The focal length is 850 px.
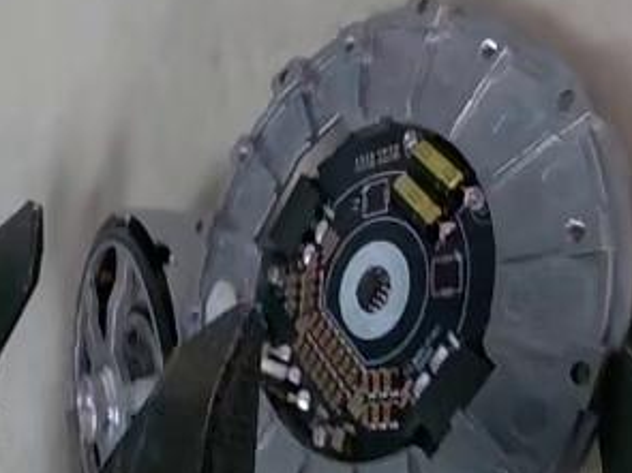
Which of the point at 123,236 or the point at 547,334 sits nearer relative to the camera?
the point at 547,334

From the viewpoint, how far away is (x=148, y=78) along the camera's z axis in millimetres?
262

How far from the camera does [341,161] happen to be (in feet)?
0.437

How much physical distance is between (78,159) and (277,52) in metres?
0.150

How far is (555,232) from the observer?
9.8 centimetres

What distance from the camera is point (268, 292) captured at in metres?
0.143

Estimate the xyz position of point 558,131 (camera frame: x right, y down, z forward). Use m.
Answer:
(0.028, -0.012, 0.099)

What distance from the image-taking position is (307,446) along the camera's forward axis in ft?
0.424

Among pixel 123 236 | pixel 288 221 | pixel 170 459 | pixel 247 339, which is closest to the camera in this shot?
pixel 170 459

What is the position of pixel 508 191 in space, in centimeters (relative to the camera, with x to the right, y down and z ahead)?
(2.4, -0.6, 10.4)

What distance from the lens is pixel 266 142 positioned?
0.148 m

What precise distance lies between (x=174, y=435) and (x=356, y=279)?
0.186ft

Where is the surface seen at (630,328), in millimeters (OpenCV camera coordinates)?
(34, 10, 92)

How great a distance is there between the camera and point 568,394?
9.3 cm

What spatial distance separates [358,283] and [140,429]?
56 millimetres

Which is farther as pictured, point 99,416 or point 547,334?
point 99,416

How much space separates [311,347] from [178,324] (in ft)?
0.260

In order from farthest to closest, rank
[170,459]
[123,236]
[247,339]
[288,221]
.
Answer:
1. [123,236]
2. [288,221]
3. [247,339]
4. [170,459]

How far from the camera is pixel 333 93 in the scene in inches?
5.35

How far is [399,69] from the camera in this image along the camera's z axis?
0.402ft

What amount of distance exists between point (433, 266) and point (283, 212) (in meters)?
0.035

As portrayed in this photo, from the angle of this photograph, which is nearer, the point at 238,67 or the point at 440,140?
the point at 440,140

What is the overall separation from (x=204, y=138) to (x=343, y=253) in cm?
10.5
